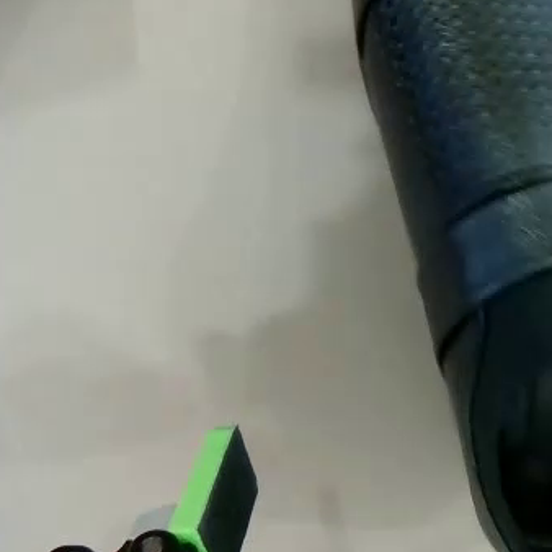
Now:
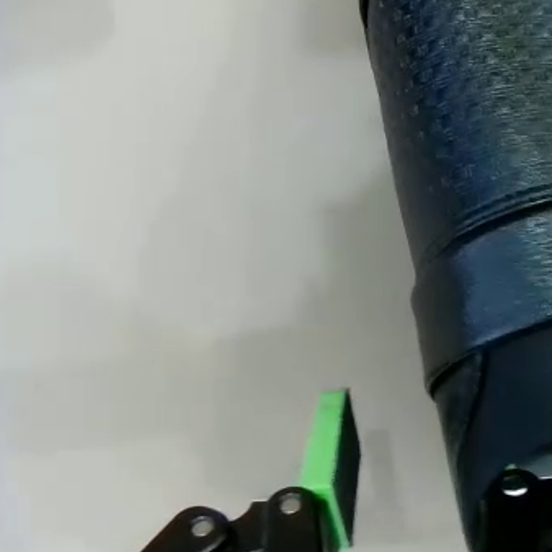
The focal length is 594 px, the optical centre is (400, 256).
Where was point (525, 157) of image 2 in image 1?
[503, 150]
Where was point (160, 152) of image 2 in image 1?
[178, 178]
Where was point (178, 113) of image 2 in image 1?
[194, 142]
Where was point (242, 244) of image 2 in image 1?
[254, 257]
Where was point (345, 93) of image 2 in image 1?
[341, 120]
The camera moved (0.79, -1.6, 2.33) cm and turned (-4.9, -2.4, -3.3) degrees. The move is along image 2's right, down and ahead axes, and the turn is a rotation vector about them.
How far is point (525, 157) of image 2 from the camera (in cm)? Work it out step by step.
In image 1: (503, 150)
Lens distortion: small
Without the rotation = (503, 150) rotated by (4.9, 2.4, 3.3) degrees = (539, 103)
Shift in y = 103 - 157 = -54 px
Pixels from centre = 103 - 256 = -153 px
Depth = (focal length × move down - pixels from centre × move ahead) / shift = (594 × (-1.6) - (-153) × 2.33) / (-54) = (-950.4 - (-356.49)) / (-54) = -593.91 / (-54) = 11.0 cm
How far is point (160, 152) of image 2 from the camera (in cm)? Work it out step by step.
In image 1: (178, 178)
Lens distortion: too large to triangulate
Depth by eye ≈ 17.5 cm
